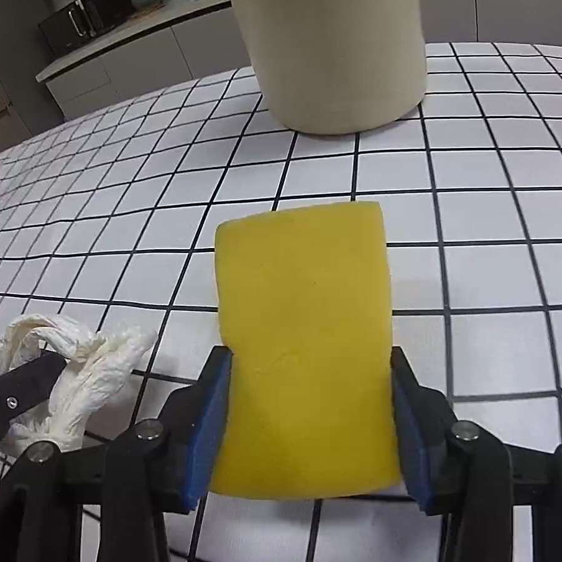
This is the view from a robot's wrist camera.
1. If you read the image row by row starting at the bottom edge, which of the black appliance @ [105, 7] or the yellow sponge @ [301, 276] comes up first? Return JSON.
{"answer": "the yellow sponge"}
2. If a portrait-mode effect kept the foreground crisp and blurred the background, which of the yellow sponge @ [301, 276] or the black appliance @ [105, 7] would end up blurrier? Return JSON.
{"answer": "the black appliance"}
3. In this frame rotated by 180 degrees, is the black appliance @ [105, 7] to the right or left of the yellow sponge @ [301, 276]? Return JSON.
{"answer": "right"}
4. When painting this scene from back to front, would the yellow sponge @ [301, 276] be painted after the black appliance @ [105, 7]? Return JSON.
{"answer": "yes"}
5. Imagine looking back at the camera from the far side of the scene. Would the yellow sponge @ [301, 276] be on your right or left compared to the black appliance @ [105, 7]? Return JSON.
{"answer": "left"}
